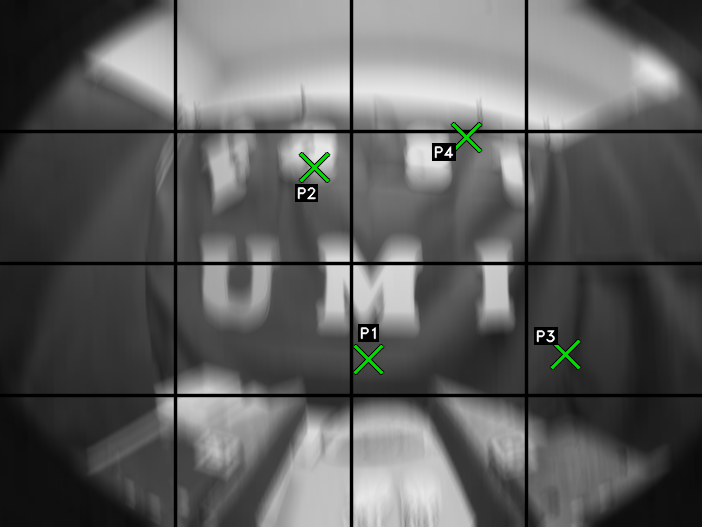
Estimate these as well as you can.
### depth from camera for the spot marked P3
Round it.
28 inches

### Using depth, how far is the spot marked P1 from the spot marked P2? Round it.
31 inches

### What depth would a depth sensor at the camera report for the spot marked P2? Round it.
35 inches

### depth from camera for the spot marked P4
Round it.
35 inches

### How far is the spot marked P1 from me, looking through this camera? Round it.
31 inches

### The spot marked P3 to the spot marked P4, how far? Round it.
43 inches

